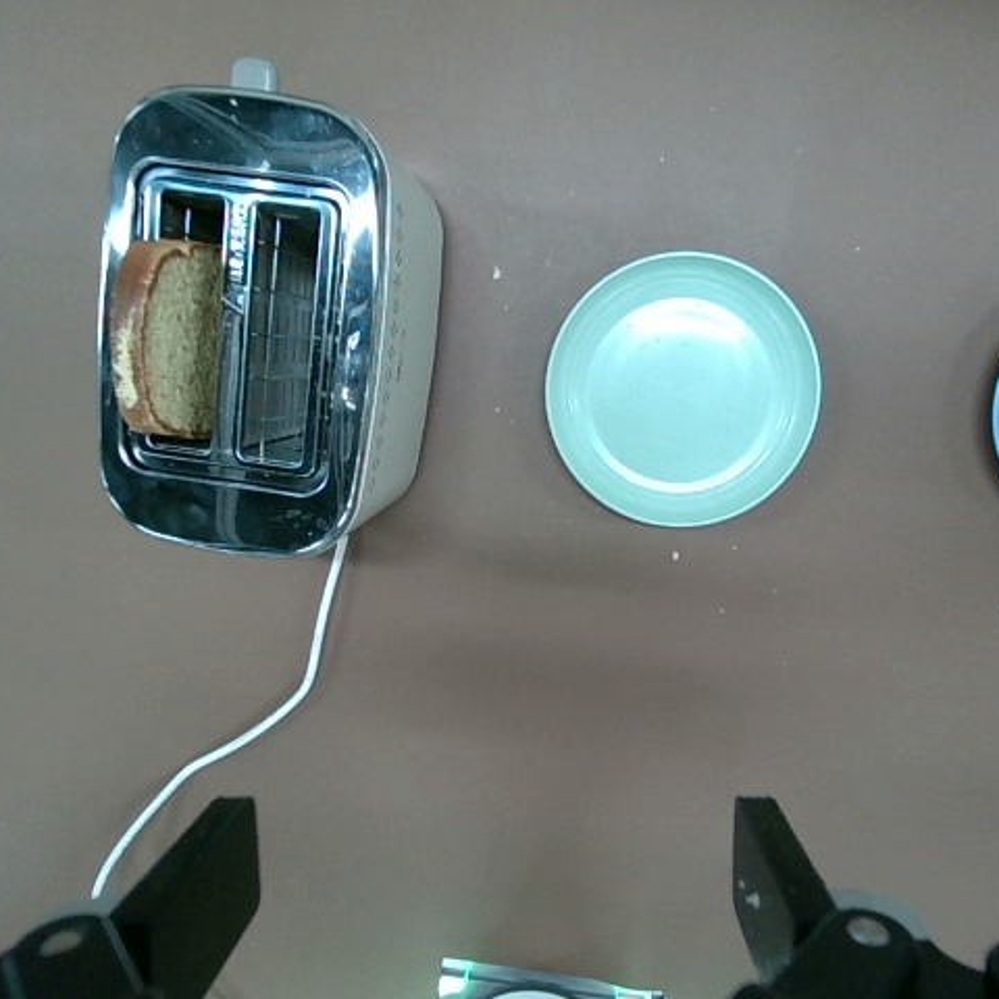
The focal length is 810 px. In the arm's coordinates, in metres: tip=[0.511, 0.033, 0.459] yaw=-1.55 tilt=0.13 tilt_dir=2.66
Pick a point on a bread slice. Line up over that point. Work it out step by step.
Bread slice: at (165, 306)
Spot straight below the gripper: (574, 469)
Error right in the picture ≈ -0.202 m
Error up in the picture ≈ 0.115 m
Picture right, in the arm's axes = (cos(yaw), sin(yaw)) = (cos(-1.55), sin(-1.55)) = (0.021, -1.000)
Picture up, in the arm's axes = (-sin(yaw), cos(yaw)) = (1.000, 0.021)
Move = error right * picture right + error up * picture up = -0.202 * (0.021, -1.000) + 0.115 * (1.000, 0.021) = (0.111, 0.204) m
New position = tip + move = (0.511, 0.033) + (0.111, 0.204) = (0.622, 0.237) m
Distance to move = sqrt(0.111^2 + 0.204^2) = 0.232 m
Already lined up (within 0.02 m)? 0.232 >= 0.02, so no
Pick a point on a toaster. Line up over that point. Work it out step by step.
Toaster: at (323, 227)
Spot straight below the gripper: (574, 469)
Error right in the picture ≈ -0.125 m
Error up in the picture ≈ 0.155 m
Picture right, in the arm's axes = (cos(yaw), sin(yaw)) = (cos(-1.55), sin(-1.55)) = (0.021, -1.000)
Picture up, in the arm's axes = (-sin(yaw), cos(yaw)) = (1.000, 0.021)
Move = error right * picture right + error up * picture up = -0.125 * (0.021, -1.000) + 0.155 * (1.000, 0.021) = (0.152, 0.128) m
New position = tip + move = (0.511, 0.033) + (0.152, 0.128) = (0.663, 0.161) m
Distance to move = sqrt(0.152^2 + 0.128^2) = 0.199 m
Already lined up (within 0.02 m)? 0.199 >= 0.02, so no
